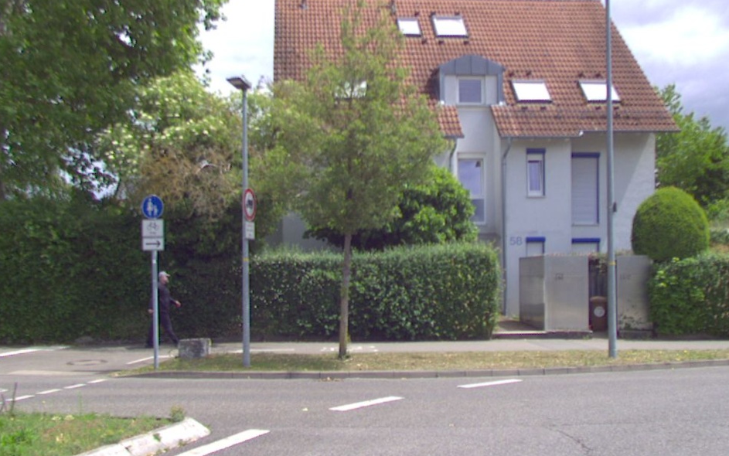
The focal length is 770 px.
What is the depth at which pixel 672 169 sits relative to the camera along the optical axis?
131ft

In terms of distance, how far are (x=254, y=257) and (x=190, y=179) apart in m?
2.51

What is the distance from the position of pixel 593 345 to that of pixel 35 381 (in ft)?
41.3

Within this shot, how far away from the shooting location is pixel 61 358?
16407 mm

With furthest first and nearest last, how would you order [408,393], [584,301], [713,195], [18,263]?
[713,195] > [584,301] > [18,263] > [408,393]

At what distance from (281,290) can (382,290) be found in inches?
97.9

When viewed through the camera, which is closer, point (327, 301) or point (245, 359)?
point (245, 359)

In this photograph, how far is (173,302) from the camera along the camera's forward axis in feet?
60.9

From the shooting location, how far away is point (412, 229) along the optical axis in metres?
19.7

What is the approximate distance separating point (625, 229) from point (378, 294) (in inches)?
412

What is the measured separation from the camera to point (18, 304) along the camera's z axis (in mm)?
18261

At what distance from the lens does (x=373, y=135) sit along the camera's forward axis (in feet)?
45.0

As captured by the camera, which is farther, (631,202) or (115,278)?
(631,202)

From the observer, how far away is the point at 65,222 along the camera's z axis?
1856 cm

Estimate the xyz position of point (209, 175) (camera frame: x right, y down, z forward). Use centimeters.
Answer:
(-368, -120, 1837)

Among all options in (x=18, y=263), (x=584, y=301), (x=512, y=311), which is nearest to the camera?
(x=18, y=263)

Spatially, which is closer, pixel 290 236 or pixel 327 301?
pixel 327 301

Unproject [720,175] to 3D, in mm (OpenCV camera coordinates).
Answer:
(18006, -2590, 39551)

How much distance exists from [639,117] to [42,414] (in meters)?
20.7

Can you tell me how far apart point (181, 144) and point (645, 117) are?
15084 millimetres

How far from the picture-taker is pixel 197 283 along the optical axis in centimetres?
1862

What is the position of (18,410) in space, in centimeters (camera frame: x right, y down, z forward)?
(-408, 210, 893)

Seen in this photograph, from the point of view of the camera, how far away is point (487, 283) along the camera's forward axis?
1922cm
